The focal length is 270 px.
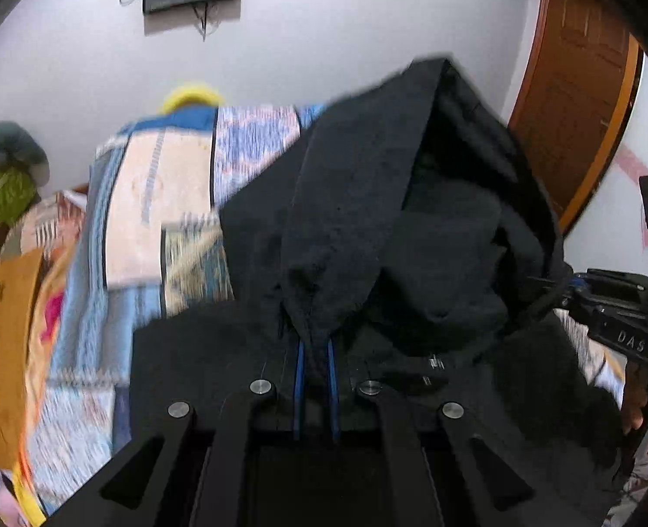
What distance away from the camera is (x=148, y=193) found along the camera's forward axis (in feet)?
1.08

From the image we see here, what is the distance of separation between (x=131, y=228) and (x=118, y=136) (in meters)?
0.24

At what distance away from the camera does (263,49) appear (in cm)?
87.4

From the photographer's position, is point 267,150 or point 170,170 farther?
point 267,150

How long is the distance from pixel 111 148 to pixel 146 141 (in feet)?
0.24

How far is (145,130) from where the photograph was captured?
37.8cm

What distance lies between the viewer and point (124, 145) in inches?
13.51

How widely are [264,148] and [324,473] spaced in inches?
18.69

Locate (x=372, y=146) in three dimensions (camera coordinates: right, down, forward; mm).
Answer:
(23, -54, 114)

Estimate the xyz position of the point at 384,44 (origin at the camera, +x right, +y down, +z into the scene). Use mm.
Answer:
(311, -1100, 983)

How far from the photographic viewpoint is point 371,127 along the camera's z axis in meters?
0.12

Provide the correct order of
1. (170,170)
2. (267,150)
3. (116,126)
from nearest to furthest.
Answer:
(170,170), (267,150), (116,126)

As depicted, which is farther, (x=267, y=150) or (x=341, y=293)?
(x=267, y=150)

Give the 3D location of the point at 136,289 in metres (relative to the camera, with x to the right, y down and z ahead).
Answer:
(-0.238, 0.032, 0.278)

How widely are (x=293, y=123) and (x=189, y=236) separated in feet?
0.99

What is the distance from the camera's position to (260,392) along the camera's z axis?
0.07 meters

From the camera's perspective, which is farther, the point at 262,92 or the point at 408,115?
the point at 262,92

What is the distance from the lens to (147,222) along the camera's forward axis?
12.30 inches

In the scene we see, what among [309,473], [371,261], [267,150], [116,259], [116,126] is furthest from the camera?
[116,126]

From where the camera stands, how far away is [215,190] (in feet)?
1.28

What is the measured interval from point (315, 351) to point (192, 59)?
1.27 m

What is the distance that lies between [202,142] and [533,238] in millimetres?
508

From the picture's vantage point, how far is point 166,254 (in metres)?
0.31
